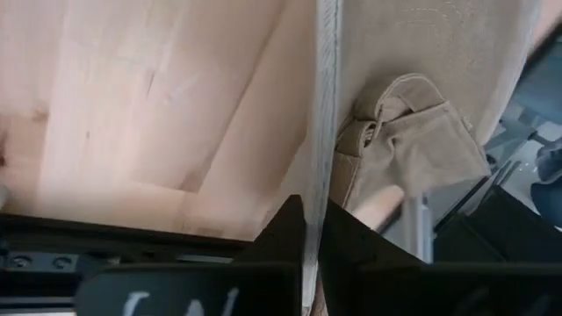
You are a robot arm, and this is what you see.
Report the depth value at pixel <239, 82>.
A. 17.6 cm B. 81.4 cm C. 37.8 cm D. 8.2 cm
A. 17.6 cm
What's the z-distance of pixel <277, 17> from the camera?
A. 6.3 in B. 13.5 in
A. 6.3 in
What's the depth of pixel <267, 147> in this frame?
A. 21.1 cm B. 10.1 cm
A. 21.1 cm
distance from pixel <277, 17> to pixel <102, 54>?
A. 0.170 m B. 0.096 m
B. 0.096 m
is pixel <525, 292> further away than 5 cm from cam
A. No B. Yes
A. No
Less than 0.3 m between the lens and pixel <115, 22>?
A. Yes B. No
A. Yes
